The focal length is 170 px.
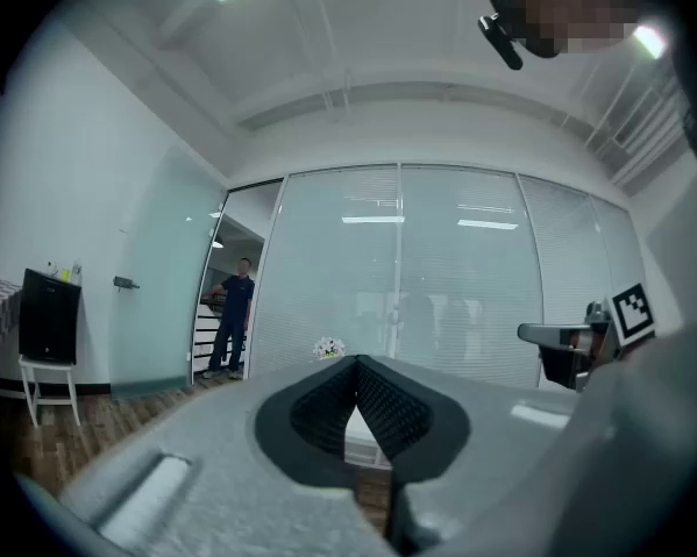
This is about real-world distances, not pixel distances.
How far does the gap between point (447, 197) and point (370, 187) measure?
635 millimetres

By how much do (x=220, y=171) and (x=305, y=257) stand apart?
180.8 centimetres

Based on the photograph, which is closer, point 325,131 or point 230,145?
point 325,131

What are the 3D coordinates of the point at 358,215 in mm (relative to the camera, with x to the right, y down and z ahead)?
(80, -498, 1333)

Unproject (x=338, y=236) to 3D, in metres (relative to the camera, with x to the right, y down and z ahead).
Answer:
(-0.083, -0.326, 1.337)

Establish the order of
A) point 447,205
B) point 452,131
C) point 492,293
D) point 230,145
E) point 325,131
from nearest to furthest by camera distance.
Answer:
point 492,293
point 447,205
point 452,131
point 325,131
point 230,145

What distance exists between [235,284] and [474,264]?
103.12 inches

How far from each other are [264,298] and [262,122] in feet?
8.442

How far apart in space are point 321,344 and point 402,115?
93.39 inches

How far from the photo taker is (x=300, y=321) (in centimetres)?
126.9

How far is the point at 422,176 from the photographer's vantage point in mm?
1280

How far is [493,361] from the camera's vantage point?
89.3 centimetres

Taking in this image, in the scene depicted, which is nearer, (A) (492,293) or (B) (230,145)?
(A) (492,293)

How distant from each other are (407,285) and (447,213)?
0.647 m

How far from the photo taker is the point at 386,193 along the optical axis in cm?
131.8

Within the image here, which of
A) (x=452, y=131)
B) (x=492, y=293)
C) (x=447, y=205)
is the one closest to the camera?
(x=492, y=293)

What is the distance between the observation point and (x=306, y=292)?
1304mm

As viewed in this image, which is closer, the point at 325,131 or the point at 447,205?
the point at 447,205

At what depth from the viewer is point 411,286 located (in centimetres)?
112.8

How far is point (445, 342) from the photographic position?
100.5 cm

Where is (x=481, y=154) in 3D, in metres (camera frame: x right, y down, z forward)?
(1.255, -1.188, 1.192)

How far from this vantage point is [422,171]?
128.9 centimetres

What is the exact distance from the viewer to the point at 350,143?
151.8cm
